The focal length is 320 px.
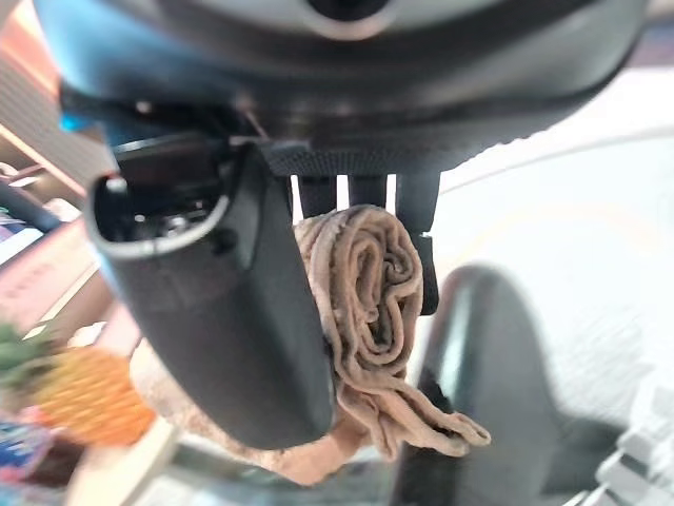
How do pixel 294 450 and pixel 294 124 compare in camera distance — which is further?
pixel 294 450

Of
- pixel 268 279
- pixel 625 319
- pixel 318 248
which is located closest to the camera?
pixel 268 279

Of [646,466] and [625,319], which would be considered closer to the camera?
[646,466]

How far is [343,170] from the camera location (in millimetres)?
70

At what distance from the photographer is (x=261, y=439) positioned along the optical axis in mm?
87

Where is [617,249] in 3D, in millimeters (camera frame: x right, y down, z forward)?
(147, -7, 164)

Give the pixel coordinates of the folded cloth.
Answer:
(363, 306)

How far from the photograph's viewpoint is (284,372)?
0.08 metres

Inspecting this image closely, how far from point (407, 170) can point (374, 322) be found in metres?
0.05

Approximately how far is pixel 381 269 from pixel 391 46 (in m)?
0.07

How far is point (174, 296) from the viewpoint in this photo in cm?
5.7

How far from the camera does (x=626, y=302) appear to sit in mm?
146

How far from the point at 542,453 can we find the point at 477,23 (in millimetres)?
155

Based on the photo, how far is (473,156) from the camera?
0.217 ft

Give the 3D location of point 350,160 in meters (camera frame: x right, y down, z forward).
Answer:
(0.003, -0.021, 0.066)

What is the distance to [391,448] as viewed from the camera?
0.11m

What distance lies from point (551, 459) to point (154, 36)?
177mm

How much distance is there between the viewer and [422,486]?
14.9 centimetres
